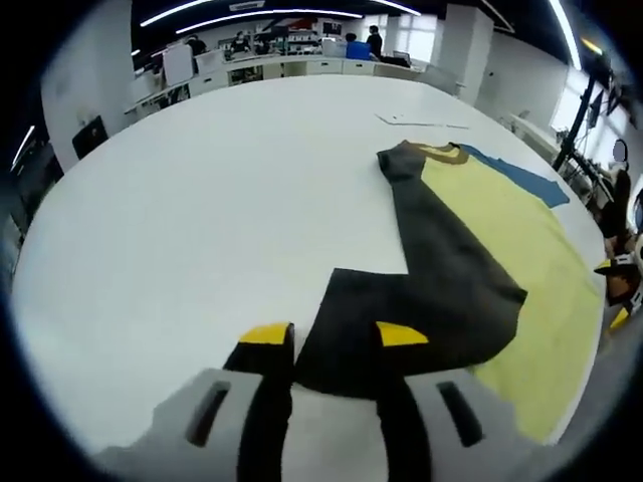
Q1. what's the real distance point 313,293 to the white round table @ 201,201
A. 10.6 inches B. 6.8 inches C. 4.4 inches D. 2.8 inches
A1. B

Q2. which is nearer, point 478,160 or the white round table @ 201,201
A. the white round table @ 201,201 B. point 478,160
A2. A

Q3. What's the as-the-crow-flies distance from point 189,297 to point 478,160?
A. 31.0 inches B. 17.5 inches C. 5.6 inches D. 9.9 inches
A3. B

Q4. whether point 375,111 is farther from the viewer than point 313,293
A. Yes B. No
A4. A

